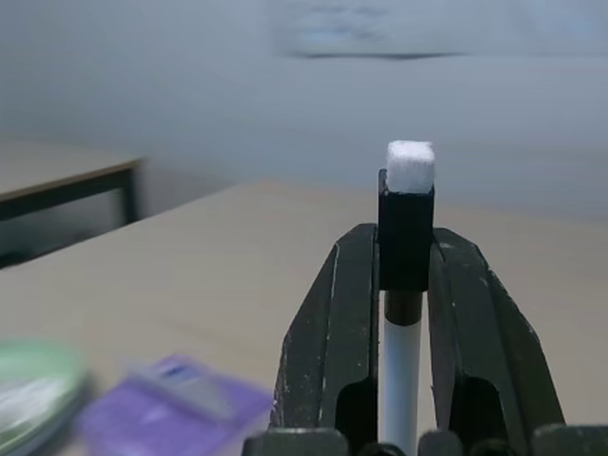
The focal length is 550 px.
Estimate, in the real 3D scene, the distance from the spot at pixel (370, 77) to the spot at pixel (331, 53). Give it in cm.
13.7 centimetres.
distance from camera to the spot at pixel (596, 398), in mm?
483 millimetres.
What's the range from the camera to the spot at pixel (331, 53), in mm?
1503 millimetres.
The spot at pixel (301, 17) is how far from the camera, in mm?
1519 millimetres.
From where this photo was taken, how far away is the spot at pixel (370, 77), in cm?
145.9 centimetres.
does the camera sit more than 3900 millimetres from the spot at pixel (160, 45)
No.
